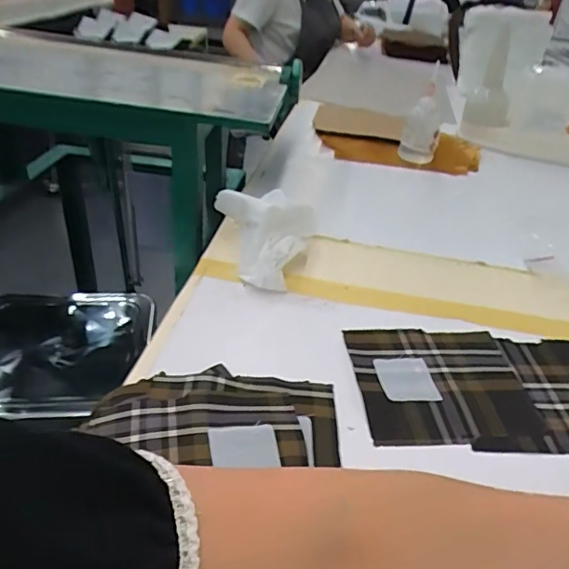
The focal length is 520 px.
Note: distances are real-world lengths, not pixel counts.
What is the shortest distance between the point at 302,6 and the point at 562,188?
3.741ft

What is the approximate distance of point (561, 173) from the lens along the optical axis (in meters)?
1.04

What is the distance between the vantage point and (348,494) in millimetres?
251

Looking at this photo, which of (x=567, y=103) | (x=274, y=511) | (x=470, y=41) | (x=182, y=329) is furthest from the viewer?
(x=470, y=41)

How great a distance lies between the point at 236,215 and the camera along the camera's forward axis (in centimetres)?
71.2

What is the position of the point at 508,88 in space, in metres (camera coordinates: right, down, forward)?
(0.486, -0.423, 1.140)

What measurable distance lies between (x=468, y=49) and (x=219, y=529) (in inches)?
65.53

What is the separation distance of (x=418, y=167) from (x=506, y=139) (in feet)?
0.87

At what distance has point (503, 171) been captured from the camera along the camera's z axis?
1.03 metres

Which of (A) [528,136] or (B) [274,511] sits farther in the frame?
(A) [528,136]

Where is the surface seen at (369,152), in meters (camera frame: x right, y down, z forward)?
(0.173, -0.269, 1.071)

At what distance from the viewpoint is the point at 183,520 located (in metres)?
0.19

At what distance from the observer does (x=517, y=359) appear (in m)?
0.55

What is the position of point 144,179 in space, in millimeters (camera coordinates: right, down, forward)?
(-341, -257, 1288)

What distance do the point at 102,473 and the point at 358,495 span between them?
126 millimetres

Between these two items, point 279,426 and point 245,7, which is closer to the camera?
point 279,426

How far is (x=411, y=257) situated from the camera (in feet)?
2.28

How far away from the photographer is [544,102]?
1090 mm

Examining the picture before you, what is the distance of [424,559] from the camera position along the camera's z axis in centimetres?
25.1

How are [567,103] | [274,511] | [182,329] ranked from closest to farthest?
1. [274,511]
2. [182,329]
3. [567,103]

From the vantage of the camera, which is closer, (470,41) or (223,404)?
(223,404)

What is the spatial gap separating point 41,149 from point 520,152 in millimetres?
1079

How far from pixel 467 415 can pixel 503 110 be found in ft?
3.04
